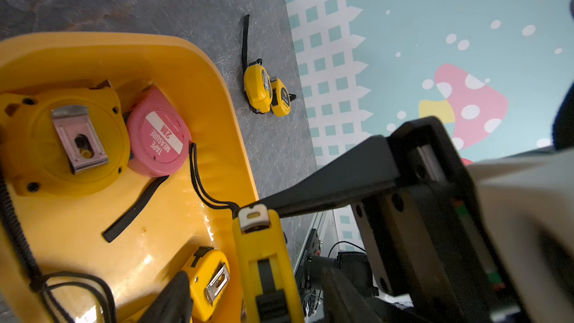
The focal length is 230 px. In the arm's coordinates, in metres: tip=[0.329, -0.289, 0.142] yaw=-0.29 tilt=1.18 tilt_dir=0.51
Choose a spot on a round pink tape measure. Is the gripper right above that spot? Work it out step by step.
Round pink tape measure: pixel (159, 134)
Going straight down, the gripper lands at: (242, 282)
Gap right in the picture ~ 0.020 m (as if seen from straight overhead; perspective puts the point's pixel left of the landing spot)
Gap up in the picture ~ 0.087 m
Picture right, in the arm's axes = (cos(yaw), sin(yaw)) = (cos(-0.29), sin(-0.29)) = (0.958, -0.286)
Picture up, in the arm's axes = (-sin(yaw), cos(yaw)) = (0.286, 0.958)
Move = gap right * picture right + gap up * picture up = 0.020 * (0.958, -0.286) + 0.087 * (0.286, 0.958) = (0.044, 0.078) m
Goal = tip + move = (0.329, -0.289) + (0.044, 0.078) = (0.373, -0.211) m
Distance to move = sqrt(0.044**2 + 0.078**2) = 0.090 m
Lined up (within 0.02 m)? 0.090 >= 0.02, so no
